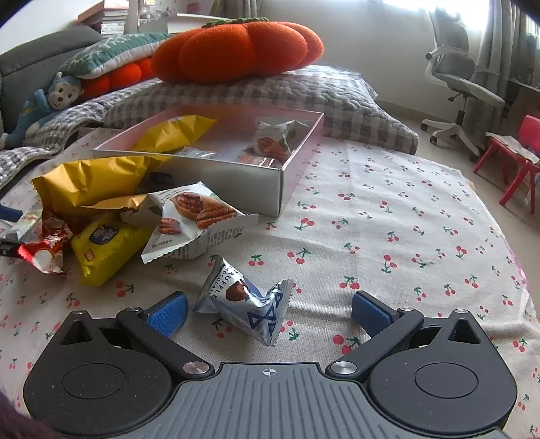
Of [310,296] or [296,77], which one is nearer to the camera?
[310,296]

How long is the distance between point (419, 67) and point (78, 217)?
2.368m

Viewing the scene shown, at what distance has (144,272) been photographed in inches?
6.63

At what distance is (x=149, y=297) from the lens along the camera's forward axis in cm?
15.3

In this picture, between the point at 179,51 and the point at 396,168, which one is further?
the point at 179,51

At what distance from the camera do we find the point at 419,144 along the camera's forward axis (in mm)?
1323

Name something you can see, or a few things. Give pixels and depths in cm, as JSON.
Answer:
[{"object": "silver chocolate wrapper", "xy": [249, 307], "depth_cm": 12.7}, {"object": "box", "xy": [236, 178], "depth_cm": 20.6}]

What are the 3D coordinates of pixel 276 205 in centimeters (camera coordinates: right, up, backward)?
(0.4, 2.3, -21.0)

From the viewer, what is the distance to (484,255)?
7.20 inches

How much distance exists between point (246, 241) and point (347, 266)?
3.12 inches

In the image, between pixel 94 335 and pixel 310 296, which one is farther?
pixel 310 296

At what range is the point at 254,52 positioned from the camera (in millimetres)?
352

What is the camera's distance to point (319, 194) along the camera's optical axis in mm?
250

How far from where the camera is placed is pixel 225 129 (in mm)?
386

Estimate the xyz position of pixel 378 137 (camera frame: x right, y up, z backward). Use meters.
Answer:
(0.173, 0.153, -0.357)

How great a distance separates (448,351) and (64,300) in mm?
231

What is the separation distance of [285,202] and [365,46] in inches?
84.37

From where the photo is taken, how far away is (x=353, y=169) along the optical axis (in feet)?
0.948
